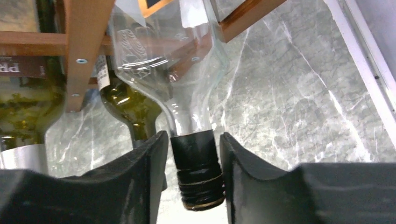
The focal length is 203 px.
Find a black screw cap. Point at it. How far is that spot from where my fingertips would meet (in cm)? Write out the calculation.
Where the fingertips would meet: pixel (193, 136), depth ≈ 14.9 cm
Black screw cap: pixel (196, 158), depth ≈ 11.8 cm
Ahead = object depth − fingertip depth = 11.8 − 14.9 = -3.1 cm
Right of the fingertips ≈ 0.3 cm
Down from the fingertips ≈ 0.9 cm
Straight-line distance = √(ahead² + right² + down²) = √((-3.1)² + 0.3² + 0.9²) = 3.2 cm
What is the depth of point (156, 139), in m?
0.124
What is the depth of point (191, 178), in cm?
11.7
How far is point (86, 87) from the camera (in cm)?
21.4
